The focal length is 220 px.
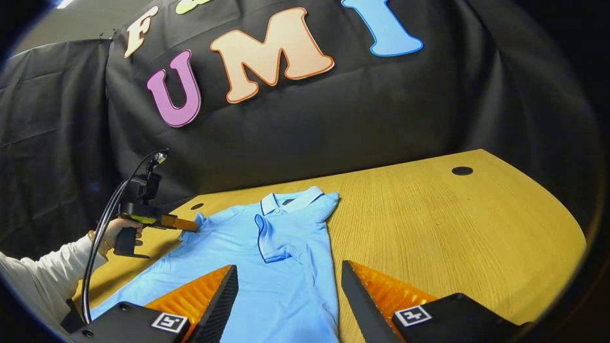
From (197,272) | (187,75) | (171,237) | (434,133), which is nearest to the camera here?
(197,272)

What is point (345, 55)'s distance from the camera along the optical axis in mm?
510

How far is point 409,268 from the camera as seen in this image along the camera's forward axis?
0.22m

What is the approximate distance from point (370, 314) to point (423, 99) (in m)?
0.61

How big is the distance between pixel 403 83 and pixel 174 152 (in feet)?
2.85

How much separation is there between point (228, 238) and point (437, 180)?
0.48 meters

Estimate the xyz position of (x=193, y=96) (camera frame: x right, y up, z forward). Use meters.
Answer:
(-0.390, 0.306, 0.630)

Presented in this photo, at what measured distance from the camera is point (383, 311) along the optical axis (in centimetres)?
7.7

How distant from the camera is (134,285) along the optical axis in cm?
24.7

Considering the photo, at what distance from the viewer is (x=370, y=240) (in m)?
0.30

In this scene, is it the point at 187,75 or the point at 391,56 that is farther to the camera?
the point at 187,75

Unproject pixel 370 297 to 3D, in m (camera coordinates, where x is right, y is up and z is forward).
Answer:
(0.037, -0.077, 0.091)

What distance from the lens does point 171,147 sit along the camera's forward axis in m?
0.73

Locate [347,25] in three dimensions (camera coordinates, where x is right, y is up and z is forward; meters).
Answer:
(0.136, 0.490, 0.470)

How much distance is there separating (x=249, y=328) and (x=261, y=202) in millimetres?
388

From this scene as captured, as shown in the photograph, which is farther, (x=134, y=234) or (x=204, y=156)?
(x=204, y=156)

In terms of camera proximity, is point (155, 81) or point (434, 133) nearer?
point (434, 133)

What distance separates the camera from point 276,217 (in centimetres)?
44.0

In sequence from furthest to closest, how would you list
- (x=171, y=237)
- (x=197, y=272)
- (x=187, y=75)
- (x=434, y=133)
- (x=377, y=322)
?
1. (x=187, y=75)
2. (x=434, y=133)
3. (x=171, y=237)
4. (x=197, y=272)
5. (x=377, y=322)

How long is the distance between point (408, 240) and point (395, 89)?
1.497 feet

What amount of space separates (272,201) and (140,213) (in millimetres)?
322

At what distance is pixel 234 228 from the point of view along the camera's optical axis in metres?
0.44

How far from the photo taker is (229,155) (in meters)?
0.71
